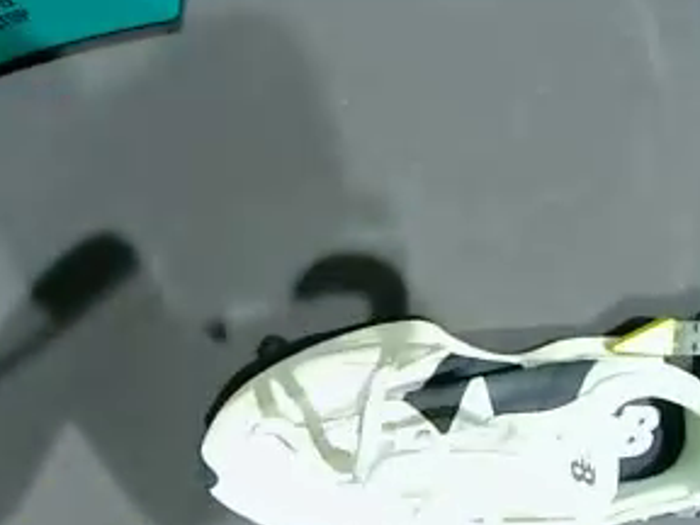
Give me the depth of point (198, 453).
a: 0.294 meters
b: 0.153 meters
a: 0.294 meters
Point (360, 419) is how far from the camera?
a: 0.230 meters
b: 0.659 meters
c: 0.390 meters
a: 0.230 meters
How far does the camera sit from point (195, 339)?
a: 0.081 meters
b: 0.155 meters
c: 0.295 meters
c: 0.295 meters
